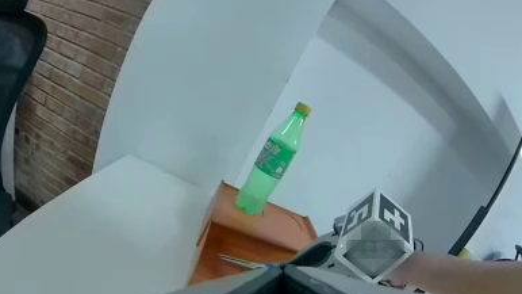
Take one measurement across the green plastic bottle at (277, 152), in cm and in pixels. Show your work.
Actual size ≈ 23.6 cm
Endpoints: (245, 210), (305, 104)
Size in the image = √((305 − 245)² + (210 − 104)²) = 122 px
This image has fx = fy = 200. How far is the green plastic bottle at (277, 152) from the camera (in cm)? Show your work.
Distance = focal length × actual size / size in the image = 200 × 23.6 / 122 = 38.7 cm
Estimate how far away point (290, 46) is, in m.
0.447
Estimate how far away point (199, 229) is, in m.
0.389
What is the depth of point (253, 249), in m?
0.390
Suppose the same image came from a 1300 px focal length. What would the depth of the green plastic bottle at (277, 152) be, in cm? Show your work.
Distance = focal length × actual size / size in the image = 1300 × 23.6 / 122 = 251.5 cm
